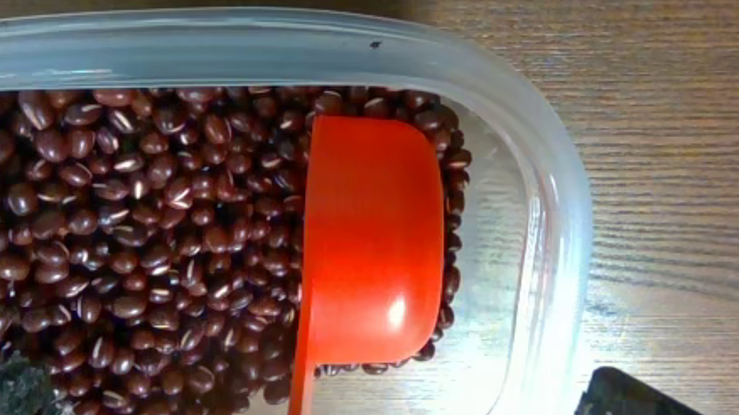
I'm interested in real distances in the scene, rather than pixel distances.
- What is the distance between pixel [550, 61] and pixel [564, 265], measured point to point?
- 8.3 cm
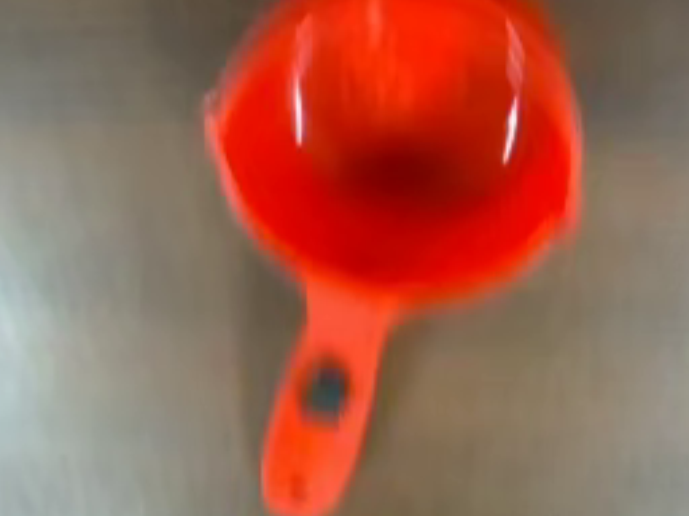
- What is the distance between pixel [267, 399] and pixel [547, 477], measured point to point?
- 7.1 cm
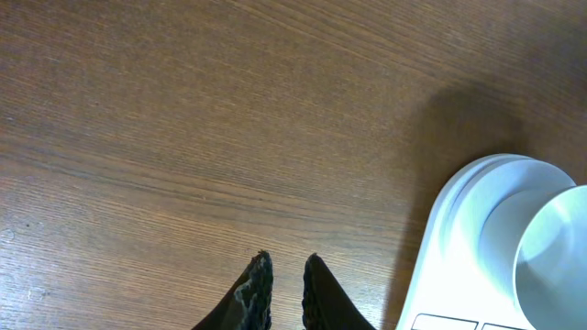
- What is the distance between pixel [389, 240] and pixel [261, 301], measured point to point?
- 23.7 cm
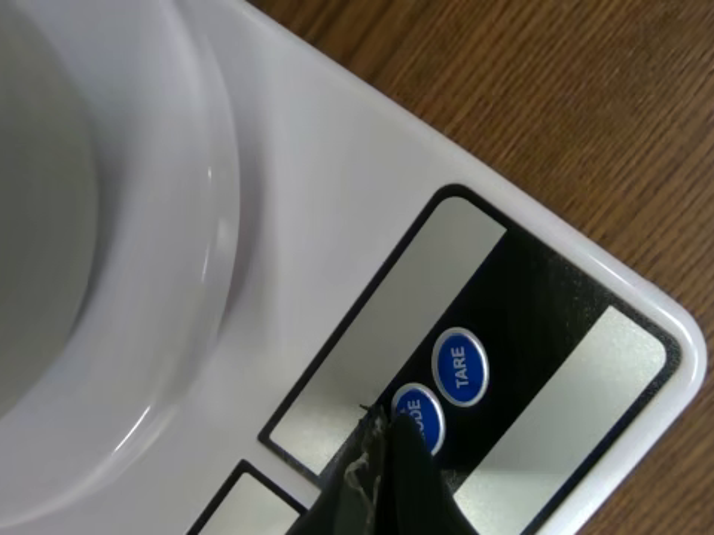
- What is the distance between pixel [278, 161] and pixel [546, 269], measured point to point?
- 5.9 cm
